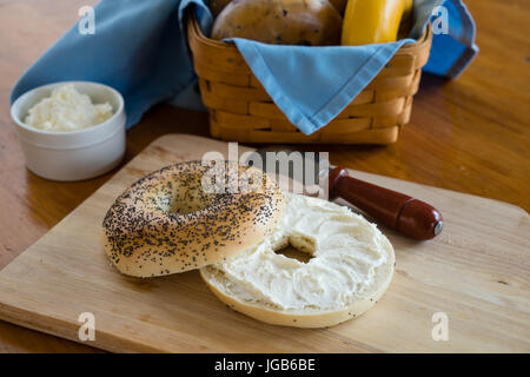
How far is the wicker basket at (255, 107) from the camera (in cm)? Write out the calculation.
Endpoints: (188, 43), (430, 51)
True size ≈ 17.6 cm
Size in the image = √((430 - 188)² + (51 - 43)²) = 242 px
Focal length ≈ 620 px
Distance = focal length × true size / size in the image = 620 × 17.6 / 242 = 45.1 cm
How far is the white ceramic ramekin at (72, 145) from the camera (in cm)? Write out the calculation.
Endpoints: (10, 117), (125, 117)
True size ≈ 8.1 cm
Size in the image = 125 - 10 = 115 px
Distance = focal length × true size / size in the image = 620 × 8.1 / 115 = 43.7 cm
